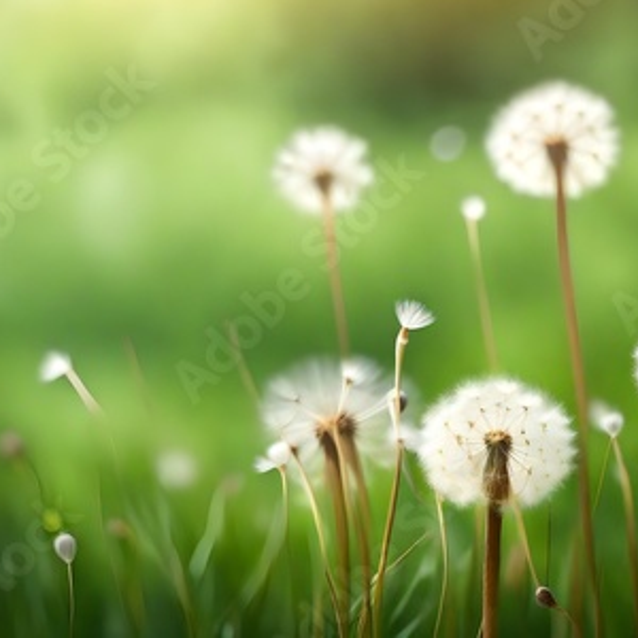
The thin curved stem at pixel (481, 296) appears at a camera distance of sixty-five centimetres.
